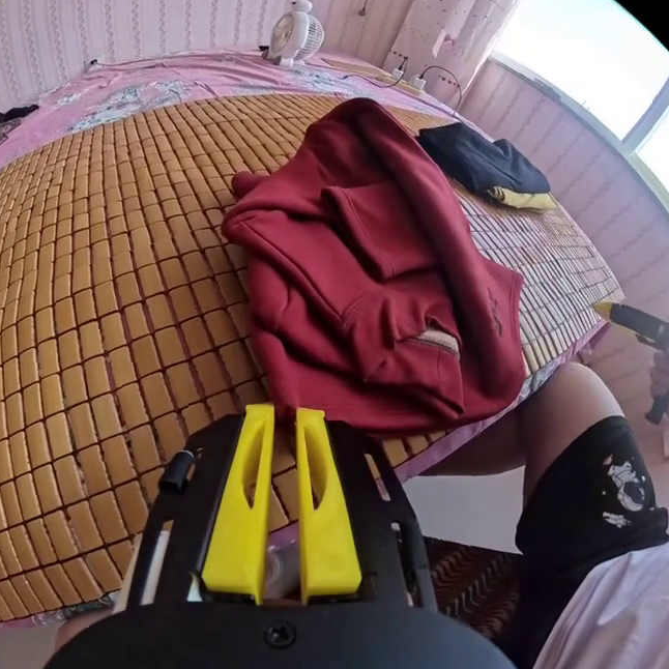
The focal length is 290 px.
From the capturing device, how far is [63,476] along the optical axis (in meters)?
0.155

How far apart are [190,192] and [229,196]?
5.9cm

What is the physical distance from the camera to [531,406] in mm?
440

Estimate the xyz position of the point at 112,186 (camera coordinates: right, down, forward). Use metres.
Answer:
(-0.331, -0.259, 0.353)

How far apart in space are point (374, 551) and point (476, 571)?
0.441m

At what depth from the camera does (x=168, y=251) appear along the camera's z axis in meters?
0.304

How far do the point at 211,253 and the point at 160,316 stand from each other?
10.0 centimetres

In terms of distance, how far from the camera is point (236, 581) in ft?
0.151

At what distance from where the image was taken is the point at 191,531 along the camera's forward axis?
56mm

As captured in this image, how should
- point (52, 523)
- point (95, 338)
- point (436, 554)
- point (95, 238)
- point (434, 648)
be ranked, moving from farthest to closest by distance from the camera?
point (436, 554) > point (95, 238) > point (95, 338) > point (52, 523) > point (434, 648)

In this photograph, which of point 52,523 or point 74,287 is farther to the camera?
point 74,287

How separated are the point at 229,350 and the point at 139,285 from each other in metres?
0.134

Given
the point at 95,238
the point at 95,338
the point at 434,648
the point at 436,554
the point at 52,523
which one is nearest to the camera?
the point at 434,648

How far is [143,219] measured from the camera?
0.328 m

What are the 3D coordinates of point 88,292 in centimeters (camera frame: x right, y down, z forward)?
(-26.3, -6.3, 24.9)

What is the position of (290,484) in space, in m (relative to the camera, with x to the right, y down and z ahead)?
(-0.034, 0.118, 0.208)

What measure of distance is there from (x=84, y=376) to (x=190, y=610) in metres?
0.276

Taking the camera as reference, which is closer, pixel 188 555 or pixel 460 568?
pixel 188 555

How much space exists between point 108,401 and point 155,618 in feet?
0.799

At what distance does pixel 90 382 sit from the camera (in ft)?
0.681

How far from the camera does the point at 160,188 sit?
0.368 metres

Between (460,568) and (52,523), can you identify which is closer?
(52,523)

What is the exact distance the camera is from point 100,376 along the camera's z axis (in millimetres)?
214
